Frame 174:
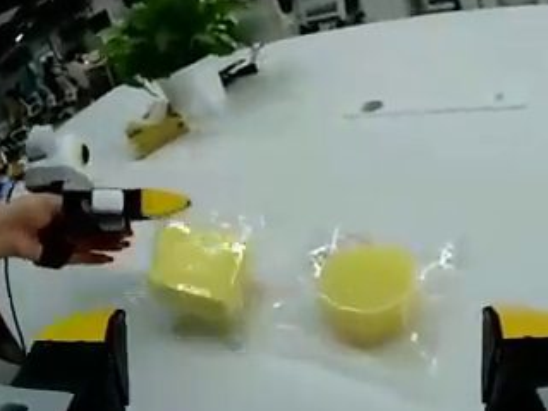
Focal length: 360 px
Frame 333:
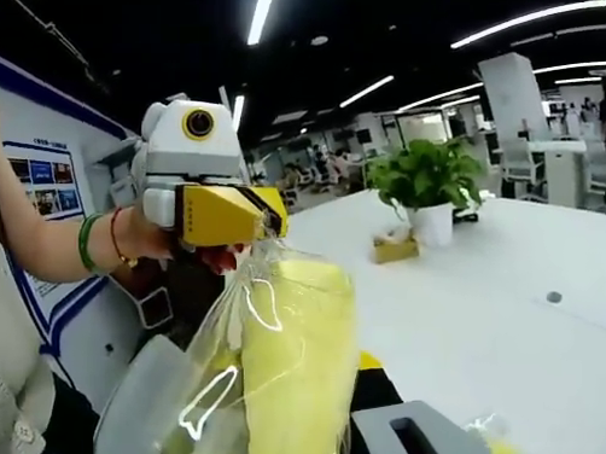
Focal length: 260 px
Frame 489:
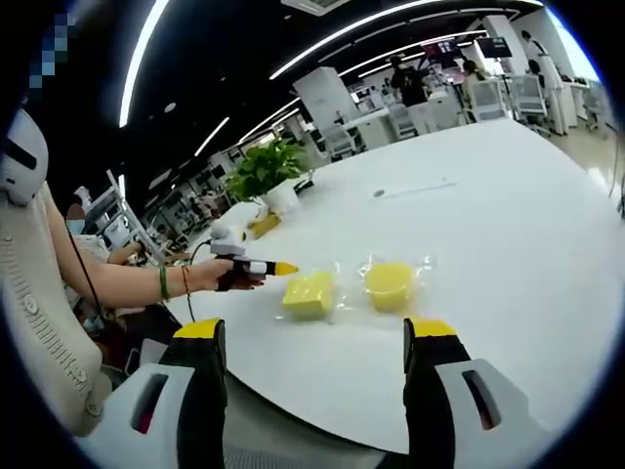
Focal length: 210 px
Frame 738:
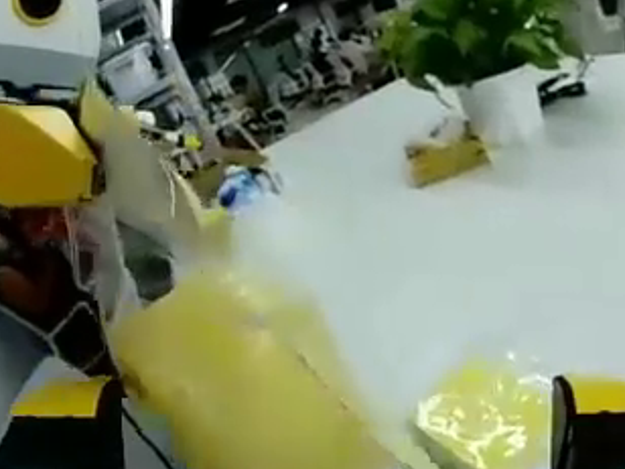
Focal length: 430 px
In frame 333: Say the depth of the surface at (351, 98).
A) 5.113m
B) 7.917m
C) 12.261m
A)

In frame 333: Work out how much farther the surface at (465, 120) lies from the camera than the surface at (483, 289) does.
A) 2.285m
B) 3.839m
B)

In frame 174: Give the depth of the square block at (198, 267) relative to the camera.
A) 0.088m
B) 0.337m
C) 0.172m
B)

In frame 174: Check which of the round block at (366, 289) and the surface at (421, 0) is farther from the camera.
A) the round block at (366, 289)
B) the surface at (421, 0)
B)

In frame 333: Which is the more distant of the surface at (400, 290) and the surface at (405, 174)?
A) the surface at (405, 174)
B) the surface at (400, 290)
A)

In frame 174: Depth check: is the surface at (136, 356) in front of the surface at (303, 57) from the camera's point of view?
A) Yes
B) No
A)

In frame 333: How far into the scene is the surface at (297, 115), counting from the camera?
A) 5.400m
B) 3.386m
A)

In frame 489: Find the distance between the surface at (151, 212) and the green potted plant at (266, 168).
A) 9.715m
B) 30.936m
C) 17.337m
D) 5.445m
D)

